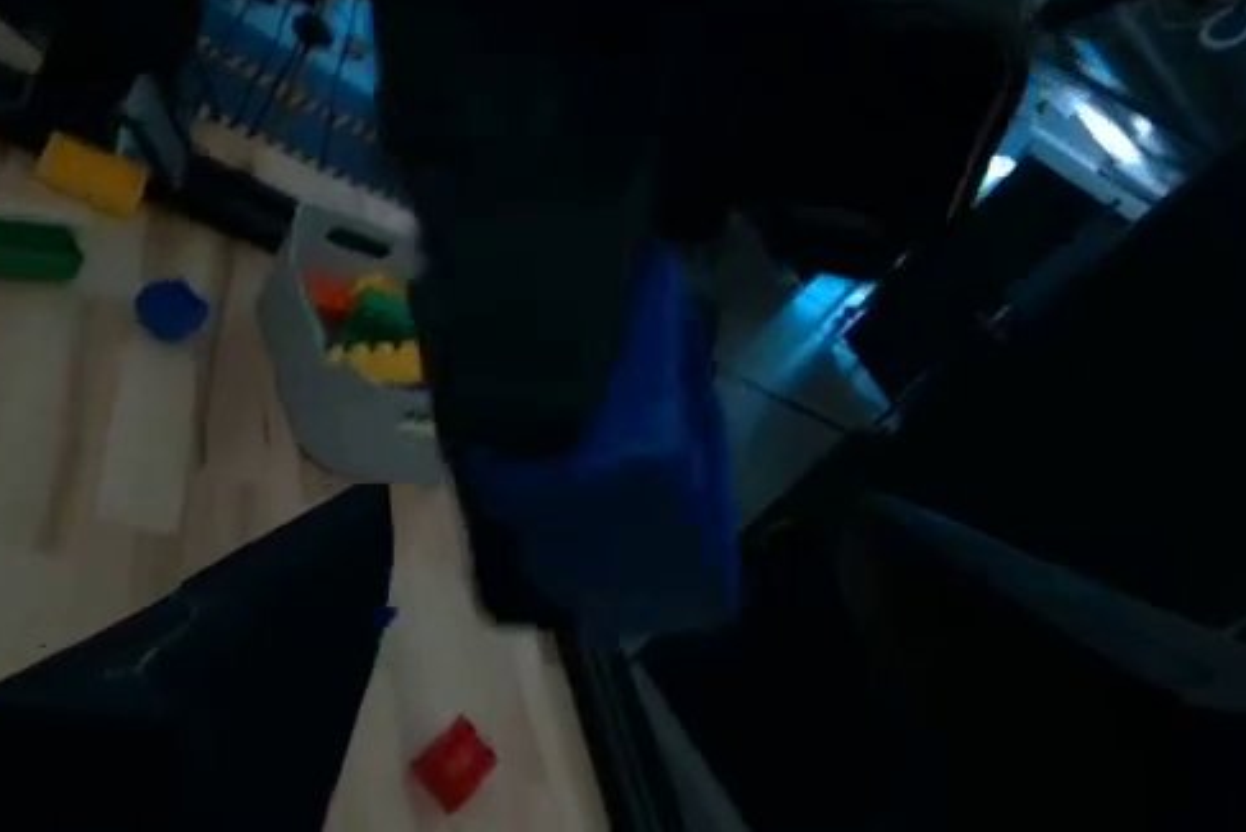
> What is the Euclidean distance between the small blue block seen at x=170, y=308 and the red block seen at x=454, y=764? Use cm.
32.5 cm
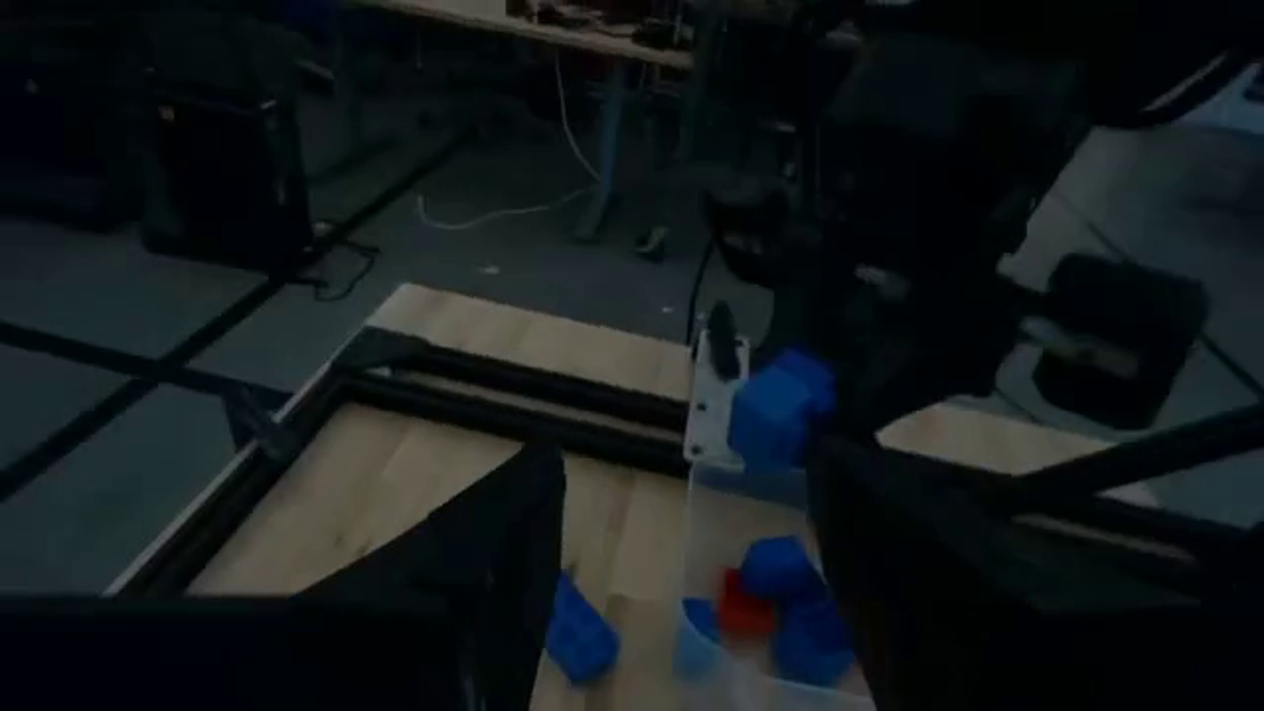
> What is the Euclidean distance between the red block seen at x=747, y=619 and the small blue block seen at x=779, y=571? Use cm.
3.8 cm
